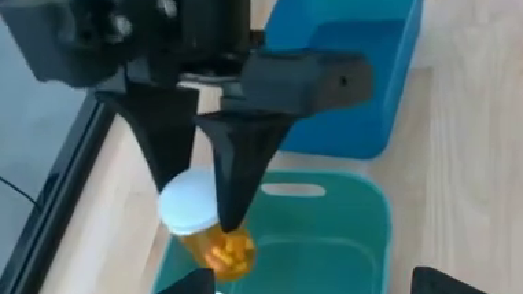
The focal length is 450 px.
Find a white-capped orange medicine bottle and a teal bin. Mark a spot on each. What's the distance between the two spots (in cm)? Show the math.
White-capped orange medicine bottle: at (221, 249), depth ≈ 25.4 cm
Teal bin: at (313, 290), depth ≈ 33.5 cm
Gap in the image plane ≈ 7.0 cm
Depth gap = 33.5 - 25.4 = 8.1 cm
Straight-line distance = √(gap in the image plane² + depth gap²) = √(7.0² + 8.1²) = 10.7 cm
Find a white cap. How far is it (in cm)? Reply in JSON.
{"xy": [187, 198], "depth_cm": 25.2}
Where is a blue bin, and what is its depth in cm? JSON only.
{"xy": [349, 2], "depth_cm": 44.1}
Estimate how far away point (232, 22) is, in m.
0.20
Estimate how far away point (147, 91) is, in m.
0.24
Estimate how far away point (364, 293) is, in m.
0.32
